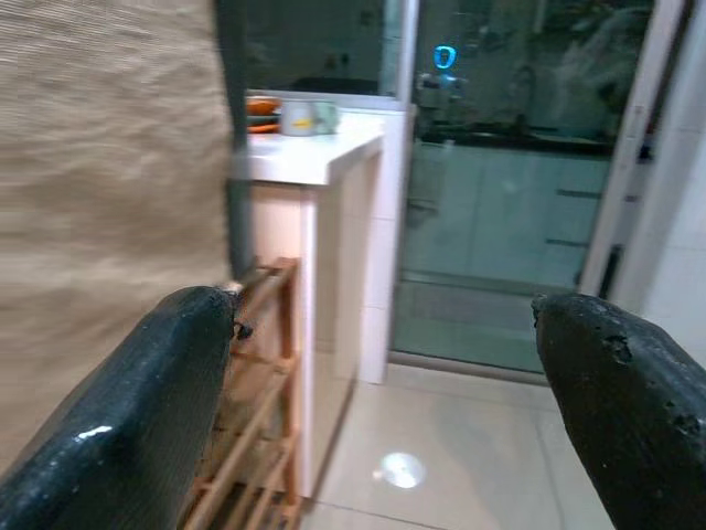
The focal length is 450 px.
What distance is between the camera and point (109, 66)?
29.9cm

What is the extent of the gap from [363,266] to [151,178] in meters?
0.847

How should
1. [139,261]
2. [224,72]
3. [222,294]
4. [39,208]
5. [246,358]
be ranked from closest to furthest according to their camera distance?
[222,294] → [39,208] → [139,261] → [224,72] → [246,358]

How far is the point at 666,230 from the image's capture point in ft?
3.402

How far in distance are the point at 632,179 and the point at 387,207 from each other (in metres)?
0.621

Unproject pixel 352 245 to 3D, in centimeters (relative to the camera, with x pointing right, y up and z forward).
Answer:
(-0.1, 3.4, 99.9)

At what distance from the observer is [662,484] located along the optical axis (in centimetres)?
6.3

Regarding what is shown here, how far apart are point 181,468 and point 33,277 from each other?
0.247 metres

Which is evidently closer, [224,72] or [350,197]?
[224,72]

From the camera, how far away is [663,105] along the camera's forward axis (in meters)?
1.047

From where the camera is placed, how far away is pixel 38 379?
272 millimetres

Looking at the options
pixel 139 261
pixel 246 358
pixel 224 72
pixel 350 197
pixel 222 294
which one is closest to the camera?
pixel 222 294

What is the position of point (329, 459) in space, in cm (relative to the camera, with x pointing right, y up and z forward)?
(-5.5, -46.4, 104.5)

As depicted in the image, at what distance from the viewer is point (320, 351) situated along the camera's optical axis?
0.856m

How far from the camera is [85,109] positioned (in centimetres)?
28.3

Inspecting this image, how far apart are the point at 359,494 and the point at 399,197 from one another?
70.7 centimetres

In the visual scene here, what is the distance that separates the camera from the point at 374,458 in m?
1.057

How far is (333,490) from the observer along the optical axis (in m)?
0.977

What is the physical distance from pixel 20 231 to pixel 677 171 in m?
1.211

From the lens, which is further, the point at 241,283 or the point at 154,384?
the point at 241,283

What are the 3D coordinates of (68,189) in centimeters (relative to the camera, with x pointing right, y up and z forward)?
(-17.7, 4.5, 27.8)

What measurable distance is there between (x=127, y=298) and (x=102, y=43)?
0.176 metres

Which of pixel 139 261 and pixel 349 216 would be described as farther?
pixel 349 216
